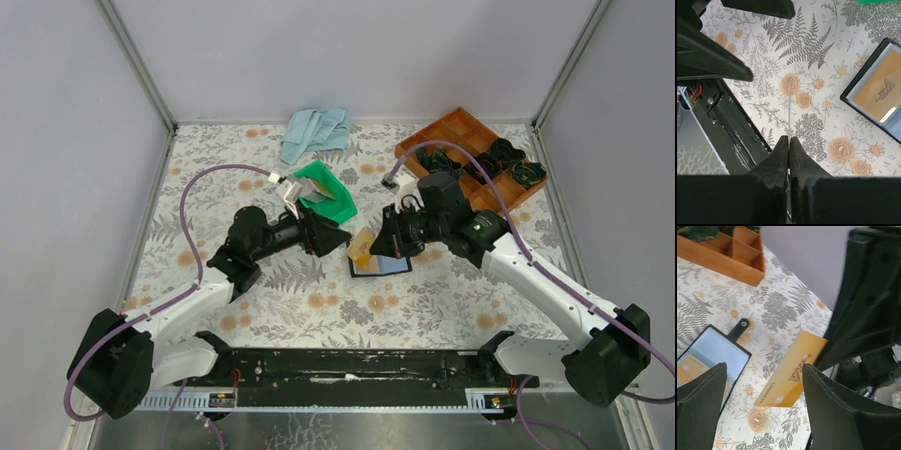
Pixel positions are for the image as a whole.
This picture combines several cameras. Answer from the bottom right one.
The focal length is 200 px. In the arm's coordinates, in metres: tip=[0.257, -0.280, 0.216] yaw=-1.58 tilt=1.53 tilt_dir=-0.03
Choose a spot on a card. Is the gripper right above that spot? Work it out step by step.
Card: pixel (792, 375)
Where the gripper would land: (691, 427)
Offset right in the image ≈ 0.043 m
Offset up in the image ≈ 0.012 m
Image right, in the arm's axes = (cos(yaw), sin(yaw)) = (cos(-1.58), sin(-1.58)) = (-0.009, -1.000)
Image up, in the arm's axes = (-sin(yaw), cos(yaw)) = (1.000, -0.009)
Move = offset right × image right + offset up × image up = 0.043 × (-0.009, -1.000) + 0.012 × (1.000, -0.009) = (0.012, -0.043) m
Goal = tip + move = (0.257, -0.280) + (0.012, -0.043) = (0.269, -0.323) m
Distance to move = √(0.012² + (-0.043)²) = 0.045 m
Lined up (within 0.02 m)? 0.045 ≥ 0.02, so no
